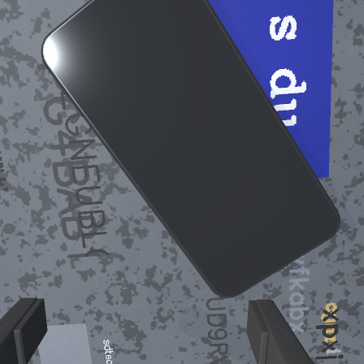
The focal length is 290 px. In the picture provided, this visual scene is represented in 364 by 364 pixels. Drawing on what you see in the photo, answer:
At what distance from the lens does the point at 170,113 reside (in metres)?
0.120

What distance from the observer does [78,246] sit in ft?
0.452

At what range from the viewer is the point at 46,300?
0.467 feet

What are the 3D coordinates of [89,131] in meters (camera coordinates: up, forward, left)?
(0.023, 0.128, 0.042)

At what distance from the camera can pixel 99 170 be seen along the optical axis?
5.17 inches

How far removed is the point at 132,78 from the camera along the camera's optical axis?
117 mm

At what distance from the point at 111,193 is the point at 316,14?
0.382 feet

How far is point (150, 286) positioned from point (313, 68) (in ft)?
0.410

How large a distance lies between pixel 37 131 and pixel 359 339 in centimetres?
18.9

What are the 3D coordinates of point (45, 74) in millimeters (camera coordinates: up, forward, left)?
(47, 123, 59)

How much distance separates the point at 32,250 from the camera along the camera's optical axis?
13.8 centimetres

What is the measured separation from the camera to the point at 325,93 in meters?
0.128

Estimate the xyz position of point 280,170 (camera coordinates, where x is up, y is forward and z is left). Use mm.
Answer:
(5, 125, -42)

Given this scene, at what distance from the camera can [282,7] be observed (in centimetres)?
12.1

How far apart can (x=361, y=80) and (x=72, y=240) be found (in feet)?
0.491

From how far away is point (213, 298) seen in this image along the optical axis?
0.144 metres

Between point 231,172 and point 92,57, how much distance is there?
0.243ft

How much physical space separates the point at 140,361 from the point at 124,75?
0.141 metres
